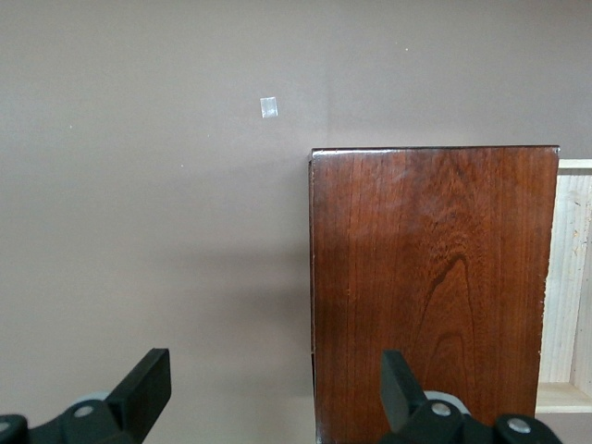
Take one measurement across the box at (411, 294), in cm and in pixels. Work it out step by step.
Real span ~ 25.6 cm
Edges: (311, 296), (544, 293)
Span in pixels = sqrt((544 - 311)**2 + (296 - 293)**2) = 233 px
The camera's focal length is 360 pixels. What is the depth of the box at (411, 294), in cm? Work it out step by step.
Distance = focal length * real span / span in pixels = 360 * 25.6 / 233 = 39.6 cm
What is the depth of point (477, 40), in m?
0.544
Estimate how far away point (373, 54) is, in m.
0.546
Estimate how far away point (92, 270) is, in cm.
59.4
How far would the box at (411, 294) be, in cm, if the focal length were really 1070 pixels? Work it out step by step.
Distance = focal length * real span / span in pixels = 1070 * 25.6 / 233 = 117.6 cm
